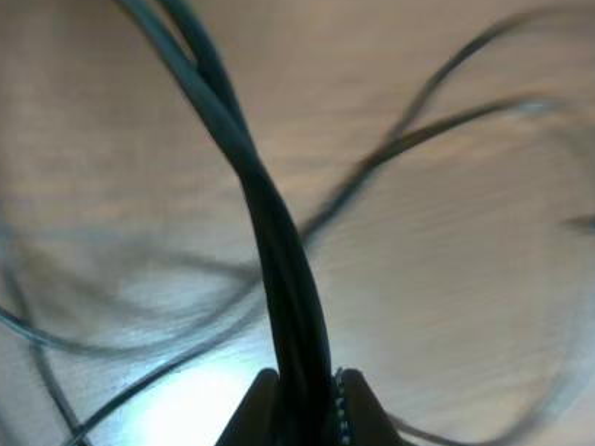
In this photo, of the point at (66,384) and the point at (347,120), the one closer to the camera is the point at (66,384).
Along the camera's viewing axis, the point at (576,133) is thirty-four centimetres out.
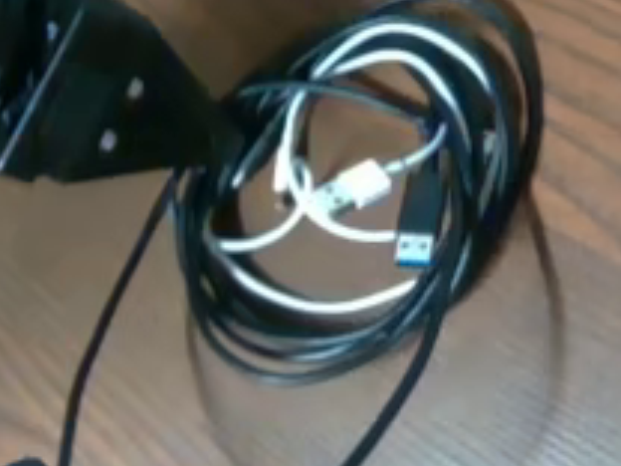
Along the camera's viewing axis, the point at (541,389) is thirty-three centimetres out.
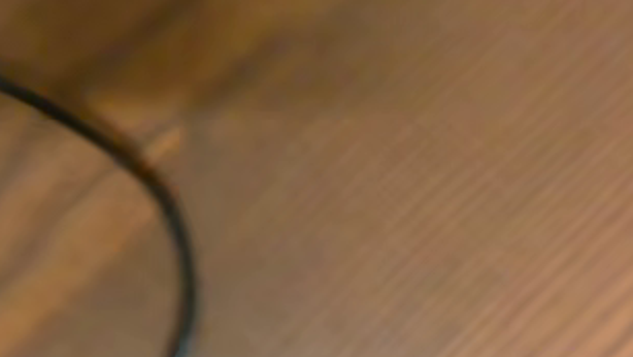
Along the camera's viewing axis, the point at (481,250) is twenty-two centimetres out.
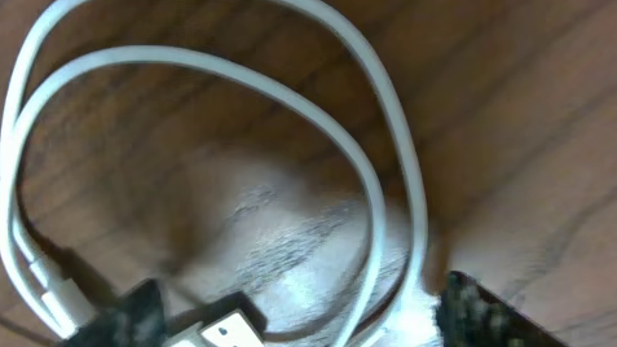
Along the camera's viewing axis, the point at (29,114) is nine centimetres out.
